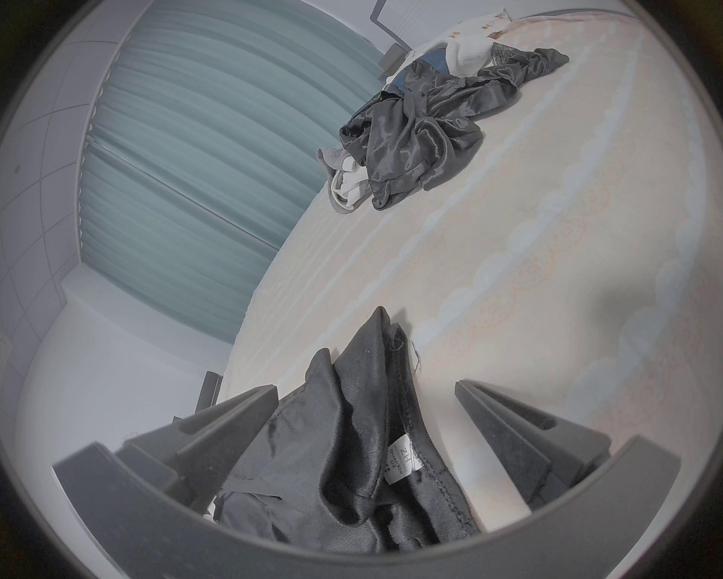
The range from the camera to point (415, 462) is eight centimetres.
Looking through the camera, point (307, 249) is about fifty-one centimetres away.
The distance between the camera and point (487, 179) comes out to thirteen centimetres.
How much farther point (424, 207) is than point (422, 452) from the camera: ten centimetres.
Point (314, 235) sits fifty-two centimetres from the camera.
From the viewpoint of this photo, point (328, 216) is forty-nine centimetres away.
